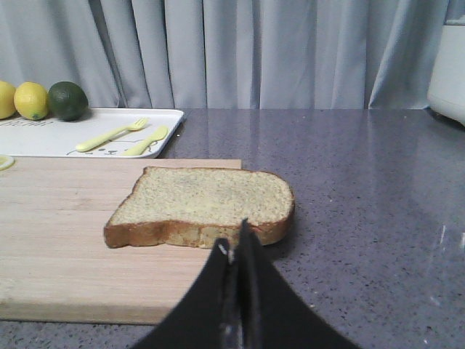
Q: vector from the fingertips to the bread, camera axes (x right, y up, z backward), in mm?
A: (-47, -1, -169)
